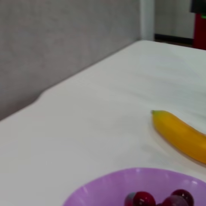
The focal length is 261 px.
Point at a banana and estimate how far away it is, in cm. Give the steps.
Location: (194, 140)
Edge pixels: (187, 155), (198, 131)
Size in the image = sqrt((198 - 187)^2 + (155 - 131)^2) = 26 px
True size: about 4.3 cm
Depth = focal length * true size / size in the image = 261 * 4.3 / 26 = 43.2 cm
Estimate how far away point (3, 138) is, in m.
0.51
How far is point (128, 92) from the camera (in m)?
0.59
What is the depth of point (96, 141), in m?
0.46
